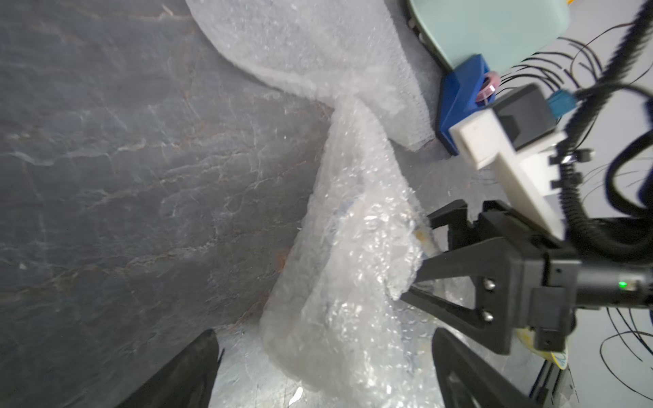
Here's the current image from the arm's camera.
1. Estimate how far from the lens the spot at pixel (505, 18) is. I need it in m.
0.332
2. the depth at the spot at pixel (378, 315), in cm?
11.8
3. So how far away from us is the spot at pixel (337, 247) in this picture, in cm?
11.8
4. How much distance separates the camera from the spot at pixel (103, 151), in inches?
4.5
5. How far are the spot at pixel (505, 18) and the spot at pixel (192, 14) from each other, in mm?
418
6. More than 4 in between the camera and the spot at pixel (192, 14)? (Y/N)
Y.
